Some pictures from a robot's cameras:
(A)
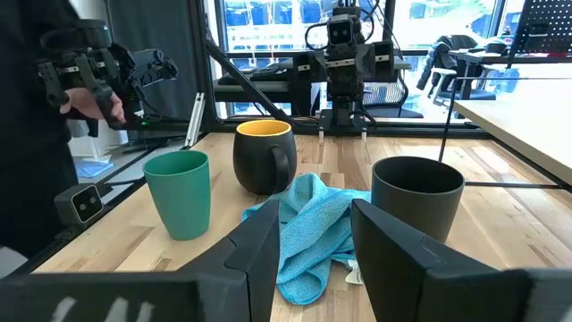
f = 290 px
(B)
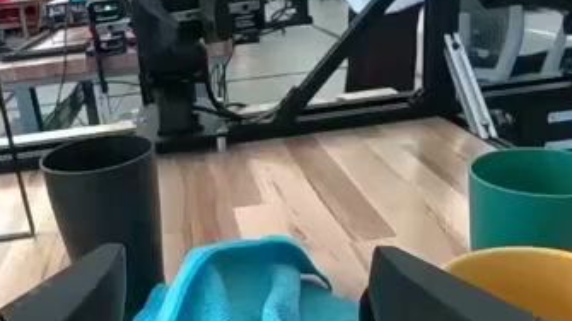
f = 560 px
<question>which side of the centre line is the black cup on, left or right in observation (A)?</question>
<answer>Right.</answer>
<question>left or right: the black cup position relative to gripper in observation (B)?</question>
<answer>Left.</answer>
